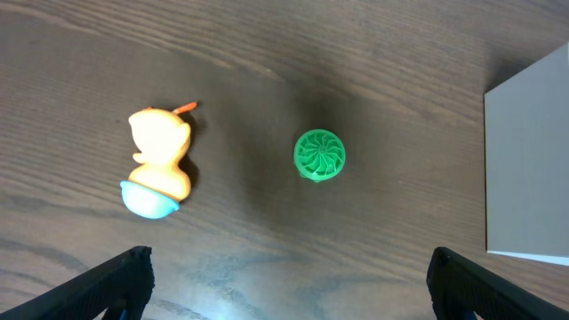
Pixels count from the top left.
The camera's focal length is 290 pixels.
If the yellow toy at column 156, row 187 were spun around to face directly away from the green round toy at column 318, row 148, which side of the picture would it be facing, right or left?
Left

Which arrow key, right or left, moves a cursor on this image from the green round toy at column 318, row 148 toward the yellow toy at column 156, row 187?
Left

